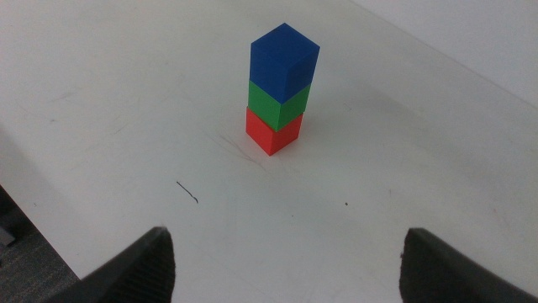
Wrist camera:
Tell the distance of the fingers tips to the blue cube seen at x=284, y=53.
28.2 cm

